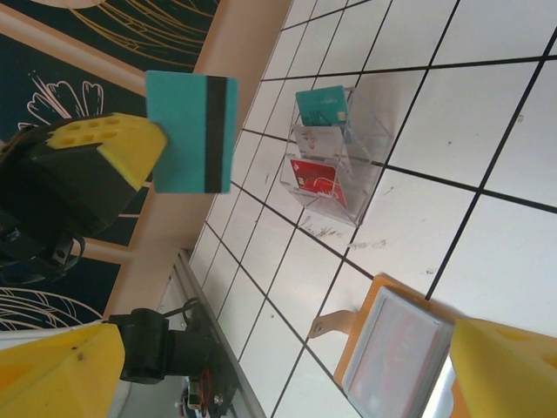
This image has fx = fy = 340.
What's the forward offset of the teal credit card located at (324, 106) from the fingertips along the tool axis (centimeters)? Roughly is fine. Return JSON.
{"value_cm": 29}
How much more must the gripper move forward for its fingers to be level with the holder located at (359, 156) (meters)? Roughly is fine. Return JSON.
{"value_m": 0.25}
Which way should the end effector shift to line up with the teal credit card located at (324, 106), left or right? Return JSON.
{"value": "right"}
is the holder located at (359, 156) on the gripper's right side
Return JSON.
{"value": true}
